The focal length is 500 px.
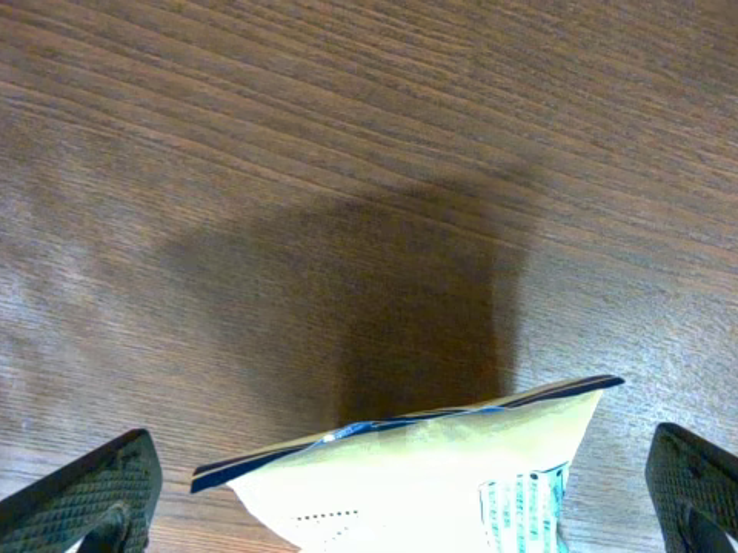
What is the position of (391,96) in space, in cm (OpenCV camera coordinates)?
(0.8, -6.2, 17.1)

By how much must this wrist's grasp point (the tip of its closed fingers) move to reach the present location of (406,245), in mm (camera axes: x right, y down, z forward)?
(8, -46, 95)

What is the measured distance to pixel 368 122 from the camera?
17.4cm

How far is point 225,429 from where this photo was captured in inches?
8.83

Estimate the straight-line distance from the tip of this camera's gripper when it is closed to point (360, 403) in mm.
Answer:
125

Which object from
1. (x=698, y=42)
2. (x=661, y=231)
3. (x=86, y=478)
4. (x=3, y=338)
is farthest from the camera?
(x=3, y=338)

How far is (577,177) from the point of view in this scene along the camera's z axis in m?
0.179

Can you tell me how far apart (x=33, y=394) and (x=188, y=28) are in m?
0.163

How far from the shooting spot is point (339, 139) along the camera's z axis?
0.579ft

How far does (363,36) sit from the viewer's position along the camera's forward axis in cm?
16.4

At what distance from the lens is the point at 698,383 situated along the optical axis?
0.211 m

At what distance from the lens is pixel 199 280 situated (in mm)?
198

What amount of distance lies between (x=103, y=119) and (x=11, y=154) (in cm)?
3.6

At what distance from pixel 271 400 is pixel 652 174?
0.178 m

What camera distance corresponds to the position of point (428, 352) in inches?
8.18

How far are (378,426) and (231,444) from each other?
94mm

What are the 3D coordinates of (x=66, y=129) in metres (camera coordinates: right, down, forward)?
(-0.103, -0.050, 0.178)

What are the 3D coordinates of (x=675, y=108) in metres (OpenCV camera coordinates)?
(0.109, -0.060, 0.169)

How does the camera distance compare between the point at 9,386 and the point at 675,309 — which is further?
the point at 9,386

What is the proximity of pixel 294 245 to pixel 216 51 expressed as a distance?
0.070 metres

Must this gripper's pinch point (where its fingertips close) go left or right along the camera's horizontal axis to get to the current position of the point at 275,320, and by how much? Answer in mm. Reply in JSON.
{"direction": "left", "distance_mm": 43}

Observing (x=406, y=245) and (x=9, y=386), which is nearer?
(x=406, y=245)

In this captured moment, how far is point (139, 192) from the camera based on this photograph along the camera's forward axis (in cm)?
18.6

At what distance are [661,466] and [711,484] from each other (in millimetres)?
14

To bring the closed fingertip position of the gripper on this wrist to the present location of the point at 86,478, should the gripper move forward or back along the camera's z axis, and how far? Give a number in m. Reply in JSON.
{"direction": "back", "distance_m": 0.018}

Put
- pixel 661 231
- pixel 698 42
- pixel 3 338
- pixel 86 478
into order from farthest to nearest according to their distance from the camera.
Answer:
pixel 3 338, pixel 661 231, pixel 698 42, pixel 86 478

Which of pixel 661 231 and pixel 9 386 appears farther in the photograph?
pixel 9 386
